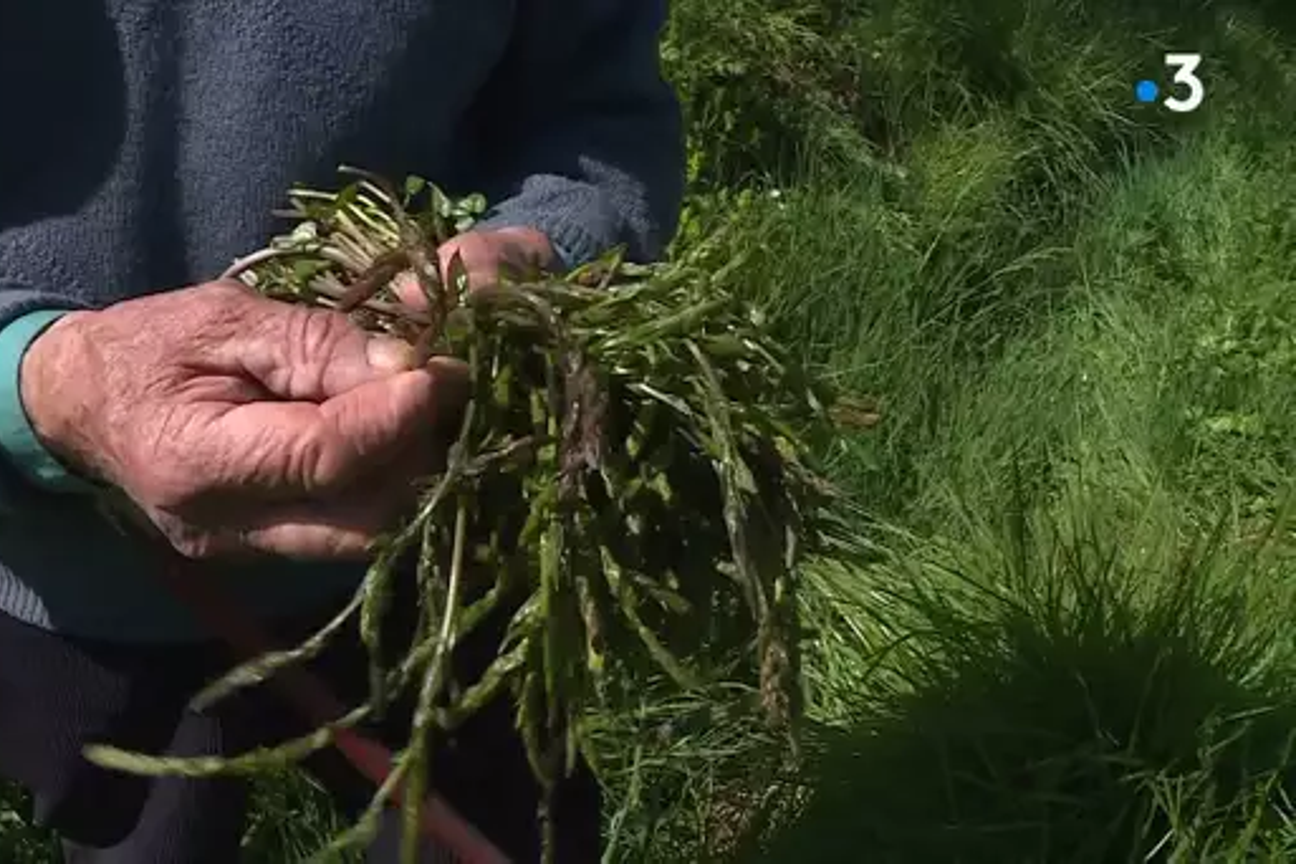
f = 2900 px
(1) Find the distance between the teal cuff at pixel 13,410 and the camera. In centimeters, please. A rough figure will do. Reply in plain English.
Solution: It's roughly 97 centimeters from the lens.
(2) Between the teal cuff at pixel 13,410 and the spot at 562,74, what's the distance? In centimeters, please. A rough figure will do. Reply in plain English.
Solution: ~28 centimeters
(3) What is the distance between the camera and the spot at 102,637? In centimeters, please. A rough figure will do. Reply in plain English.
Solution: It's roughly 112 centimeters from the lens.
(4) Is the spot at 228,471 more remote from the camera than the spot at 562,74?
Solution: No.
